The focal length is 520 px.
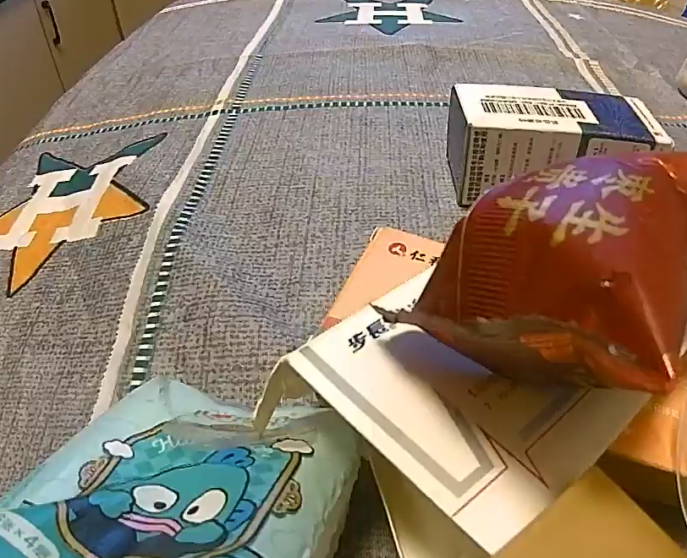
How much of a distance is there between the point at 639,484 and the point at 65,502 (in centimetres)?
11.2

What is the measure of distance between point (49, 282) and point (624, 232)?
0.601 ft

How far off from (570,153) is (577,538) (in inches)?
5.35

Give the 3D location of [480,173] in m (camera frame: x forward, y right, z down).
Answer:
(0.173, 0.046, -0.037)

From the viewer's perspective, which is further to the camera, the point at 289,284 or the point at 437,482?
the point at 289,284

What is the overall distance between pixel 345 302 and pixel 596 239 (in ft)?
0.215

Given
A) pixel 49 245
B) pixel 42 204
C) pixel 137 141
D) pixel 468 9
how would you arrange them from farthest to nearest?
pixel 468 9 > pixel 137 141 > pixel 42 204 > pixel 49 245

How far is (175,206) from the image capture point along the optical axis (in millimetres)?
195

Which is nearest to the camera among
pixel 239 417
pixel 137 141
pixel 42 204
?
pixel 239 417

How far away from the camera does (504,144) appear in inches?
6.48

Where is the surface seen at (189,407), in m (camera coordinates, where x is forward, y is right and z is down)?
(0.108, -0.034, 0.027)

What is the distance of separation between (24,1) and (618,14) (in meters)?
1.200

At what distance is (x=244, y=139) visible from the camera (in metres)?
0.228

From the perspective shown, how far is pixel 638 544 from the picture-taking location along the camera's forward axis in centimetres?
6.3

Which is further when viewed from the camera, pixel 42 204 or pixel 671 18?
pixel 671 18

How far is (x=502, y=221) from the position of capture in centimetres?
7.8

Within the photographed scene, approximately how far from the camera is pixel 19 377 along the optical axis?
14.3 cm

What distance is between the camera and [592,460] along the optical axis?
0.074 meters

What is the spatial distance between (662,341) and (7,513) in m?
0.103

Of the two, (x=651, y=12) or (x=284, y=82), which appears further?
(x=651, y=12)

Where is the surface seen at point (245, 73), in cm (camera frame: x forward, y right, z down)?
(28.6, -5.8, -12.2)

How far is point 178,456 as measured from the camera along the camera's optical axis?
8.9 centimetres

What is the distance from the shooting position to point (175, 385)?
4.55 inches
